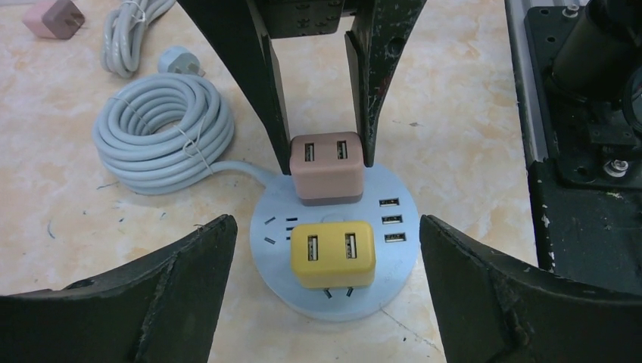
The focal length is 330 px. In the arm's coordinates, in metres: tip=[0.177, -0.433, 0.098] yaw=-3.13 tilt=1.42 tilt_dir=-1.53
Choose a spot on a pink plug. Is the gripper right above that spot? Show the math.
Pink plug: pixel (54, 18)
Spot straight below the gripper: (328, 231)
Gap right in the image ≈ -0.320 m
Gap up in the image ≈ 0.288 m
Image right, in the arm's axes = (cos(yaw), sin(yaw)) = (cos(-3.13), sin(-3.13)) = (-1.000, -0.012)
Image up, in the arm's axes = (-sin(yaw), cos(yaw)) = (0.012, -1.000)
Move = gap right × image right + gap up × image up = -0.320 × (-1.000, -0.012) + 0.288 × (0.012, -1.000) = (0.323, -0.284) m
Goal = tip + move = (0.177, -0.433) + (0.323, -0.284) = (0.500, -0.717) m
Length of the move = √(0.323² + (-0.284)²) = 0.430 m
Lined up (within 0.02 m)? 0.430 ≥ 0.02, so no
